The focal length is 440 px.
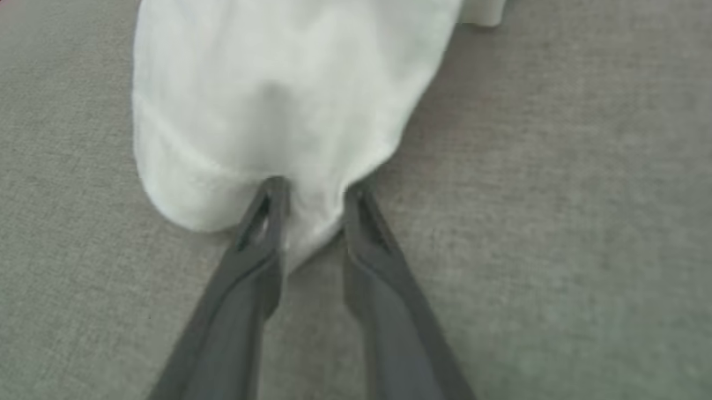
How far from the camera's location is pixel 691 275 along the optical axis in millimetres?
81

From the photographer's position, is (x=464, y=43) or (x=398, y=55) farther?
(x=464, y=43)

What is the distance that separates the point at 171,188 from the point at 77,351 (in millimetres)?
54

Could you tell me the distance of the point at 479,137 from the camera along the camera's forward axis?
10.8cm

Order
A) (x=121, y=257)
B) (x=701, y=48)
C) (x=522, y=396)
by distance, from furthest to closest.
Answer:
1. (x=121, y=257)
2. (x=701, y=48)
3. (x=522, y=396)

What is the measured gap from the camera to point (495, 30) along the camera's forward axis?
0.125m

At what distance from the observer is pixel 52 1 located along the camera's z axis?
0.955 feet

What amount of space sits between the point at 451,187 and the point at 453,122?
1.9 centimetres

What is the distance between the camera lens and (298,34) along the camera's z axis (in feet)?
0.303

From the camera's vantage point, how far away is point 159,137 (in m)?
0.105

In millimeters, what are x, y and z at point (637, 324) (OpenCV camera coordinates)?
(49, 22, 80)

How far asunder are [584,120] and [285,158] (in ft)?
0.226

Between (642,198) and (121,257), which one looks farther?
(121,257)

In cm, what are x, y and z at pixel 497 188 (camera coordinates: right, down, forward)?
(3.2, -0.3, 10.0)

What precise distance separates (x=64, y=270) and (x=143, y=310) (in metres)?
0.039

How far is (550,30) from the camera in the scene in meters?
0.118

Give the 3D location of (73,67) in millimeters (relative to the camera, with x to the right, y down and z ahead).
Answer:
(-145, -68, 204)

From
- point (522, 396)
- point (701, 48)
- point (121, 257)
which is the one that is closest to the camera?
point (522, 396)

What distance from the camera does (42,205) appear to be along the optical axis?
150mm

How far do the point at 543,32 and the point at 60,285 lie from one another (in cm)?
16.0

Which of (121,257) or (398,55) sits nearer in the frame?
(398,55)

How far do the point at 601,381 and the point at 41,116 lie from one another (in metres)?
0.228

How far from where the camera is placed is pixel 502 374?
83 mm
